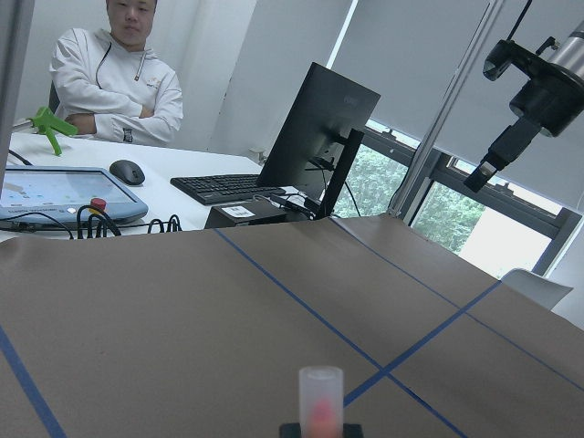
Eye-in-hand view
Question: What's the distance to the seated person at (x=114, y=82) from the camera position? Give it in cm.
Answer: 162 cm or so.

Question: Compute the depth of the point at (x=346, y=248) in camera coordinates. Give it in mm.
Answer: It's about 983 mm away.

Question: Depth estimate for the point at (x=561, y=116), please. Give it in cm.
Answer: The depth is 52 cm.

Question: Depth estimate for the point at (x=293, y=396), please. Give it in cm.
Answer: It's about 48 cm away.

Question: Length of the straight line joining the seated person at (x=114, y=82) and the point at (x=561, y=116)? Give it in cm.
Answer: Approximately 155 cm.

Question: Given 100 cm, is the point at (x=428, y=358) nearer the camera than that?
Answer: Yes

